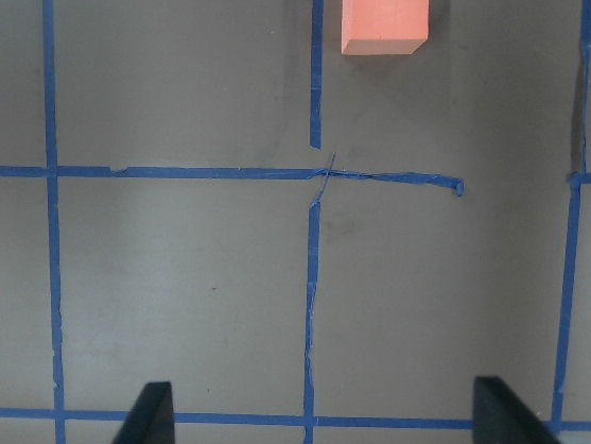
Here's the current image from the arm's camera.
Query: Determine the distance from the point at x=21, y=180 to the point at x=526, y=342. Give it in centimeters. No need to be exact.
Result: 50 centimeters
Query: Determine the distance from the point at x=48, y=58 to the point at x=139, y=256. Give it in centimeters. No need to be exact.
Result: 20 centimeters
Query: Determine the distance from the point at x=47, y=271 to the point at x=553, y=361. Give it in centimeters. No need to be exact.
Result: 49 centimeters
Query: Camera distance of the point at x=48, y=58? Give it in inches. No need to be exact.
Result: 17 inches
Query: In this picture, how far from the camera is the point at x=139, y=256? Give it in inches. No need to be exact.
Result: 18 inches
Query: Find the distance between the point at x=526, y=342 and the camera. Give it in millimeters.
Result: 474 millimeters
